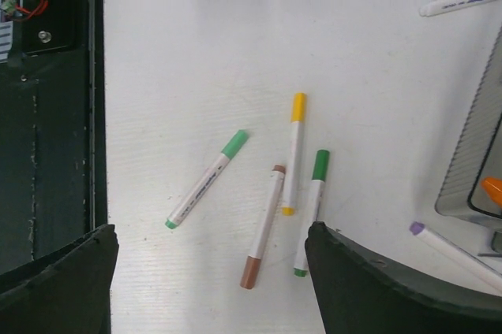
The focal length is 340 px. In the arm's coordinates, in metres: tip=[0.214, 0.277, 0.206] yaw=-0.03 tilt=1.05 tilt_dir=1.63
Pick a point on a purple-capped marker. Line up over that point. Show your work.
Purple-capped marker: at (431, 238)
Where the gripper would land: (245, 240)
Error right in the picture ≈ 0.167 m
Error up in the picture ≈ 0.000 m
Picture right, in the arm's axes = (cos(yaw), sin(yaw)) = (cos(-0.03), sin(-0.03)) = (1.000, -0.030)
Picture up, in the arm's axes = (-sin(yaw), cos(yaw)) = (0.030, 1.000)
Move = error right × picture right + error up × picture up = 0.167 × (1.000, -0.030) + 0.000 × (0.030, 1.000) = (0.167, -0.005) m
Target = tip + move = (0.214, 0.277) + (0.167, -0.005) = (0.381, 0.272) m
Distance to move = √(0.167² + (-0.005)²) = 0.167 m
Already lined up (within 0.02 m)? 0.167 ≥ 0.02, so no
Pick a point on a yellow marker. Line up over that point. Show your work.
Yellow marker: at (289, 197)
Where the gripper would land: (245, 240)
Error right in the picture ≈ 0.043 m
Error up in the picture ≈ 0.040 m
Picture right, in the arm's axes = (cos(yaw), sin(yaw)) = (cos(-0.03), sin(-0.03)) = (1.000, -0.030)
Picture up, in the arm's axes = (-sin(yaw), cos(yaw)) = (0.030, 1.000)
Move = error right × picture right + error up × picture up = 0.043 × (1.000, -0.030) + 0.040 × (0.030, 1.000) = (0.044, 0.039) m
Target = tip + move = (0.214, 0.277) + (0.044, 0.039) = (0.258, 0.316) m
Distance to move = √(0.044² + 0.039²) = 0.059 m
Already lined up (within 0.02 m)? 0.059 ≥ 0.02, so no
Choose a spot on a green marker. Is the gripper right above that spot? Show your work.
Green marker: at (317, 185)
Where the gripper would land: (245, 240)
Error right in the picture ≈ 0.069 m
Error up in the picture ≈ 0.051 m
Picture right, in the arm's axes = (cos(yaw), sin(yaw)) = (cos(-0.03), sin(-0.03)) = (1.000, -0.030)
Picture up, in the arm's axes = (-sin(yaw), cos(yaw)) = (0.030, 1.000)
Move = error right × picture right + error up × picture up = 0.069 × (1.000, -0.030) + 0.051 × (0.030, 1.000) = (0.071, 0.049) m
Target = tip + move = (0.214, 0.277) + (0.071, 0.049) = (0.285, 0.326) m
Distance to move = √(0.071² + 0.049²) = 0.086 m
Lined up (within 0.02 m)? 0.086 ≥ 0.02, so no
